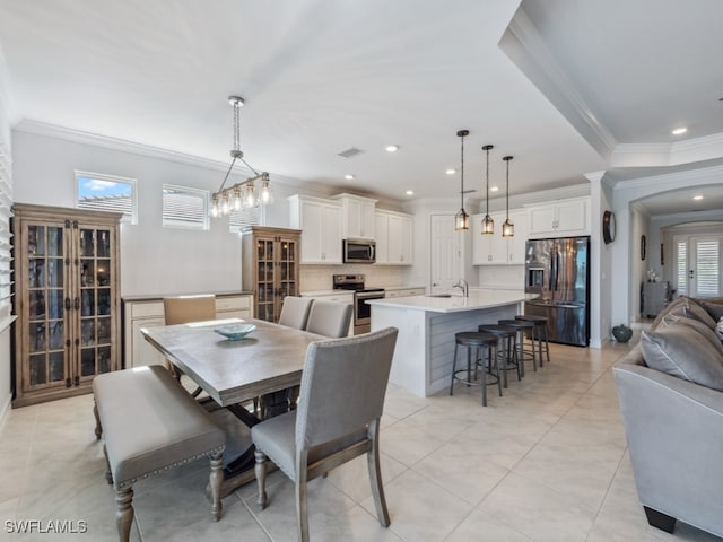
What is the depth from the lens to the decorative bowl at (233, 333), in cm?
238.3
